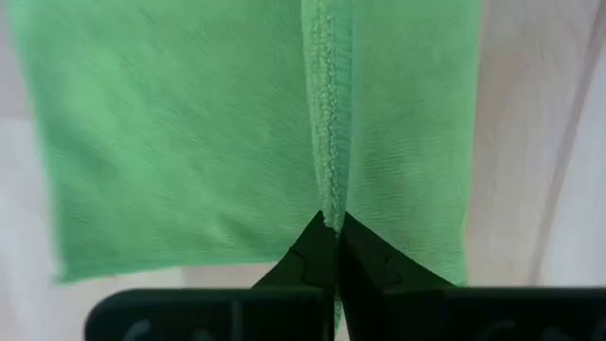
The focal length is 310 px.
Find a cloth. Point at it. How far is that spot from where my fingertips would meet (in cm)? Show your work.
Where the fingertips would meet: at (333, 226), depth ≈ 11.0 cm
Cloth: at (240, 114), depth ≈ 13.9 cm
Forward = object depth − fingertip depth = 13.9 − 11.0 = 2.9 cm
Right of the fingertips ≈ -3.9 cm
Down from the fingertips ≈ -4.6 cm
Distance = √(forward² + right² + down²) = √(2.9² + (-3.9)² + (-4.6)²) = 6.7 cm
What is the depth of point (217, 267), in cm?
15.9
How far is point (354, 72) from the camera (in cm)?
13.4
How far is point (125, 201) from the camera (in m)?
0.146
